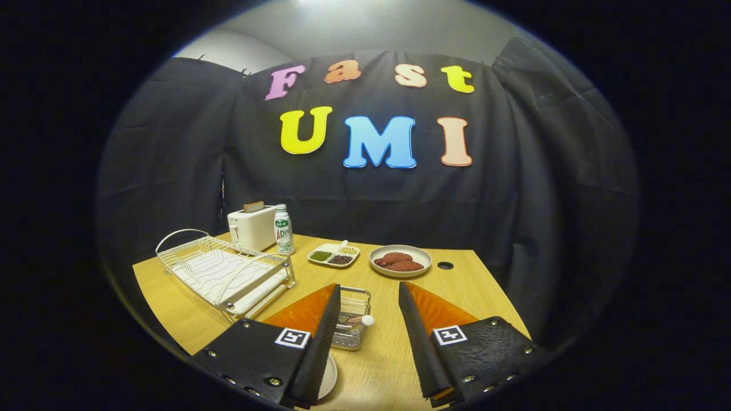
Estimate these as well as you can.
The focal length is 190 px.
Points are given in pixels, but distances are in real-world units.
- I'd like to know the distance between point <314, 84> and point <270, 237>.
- ~98.1 centimetres
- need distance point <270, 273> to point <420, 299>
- 35.7 centimetres
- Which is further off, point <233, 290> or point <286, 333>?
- Point <233, 290> is further away.
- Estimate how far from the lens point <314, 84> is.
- Estimated at 80.5 centimetres.
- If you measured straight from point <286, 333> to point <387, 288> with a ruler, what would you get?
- That's roughly 41.9 centimetres.
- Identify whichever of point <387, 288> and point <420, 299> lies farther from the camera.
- Point <387, 288>, it's more distant.
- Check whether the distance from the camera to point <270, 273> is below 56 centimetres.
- yes
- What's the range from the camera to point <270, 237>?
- It's about 64.9 centimetres away.
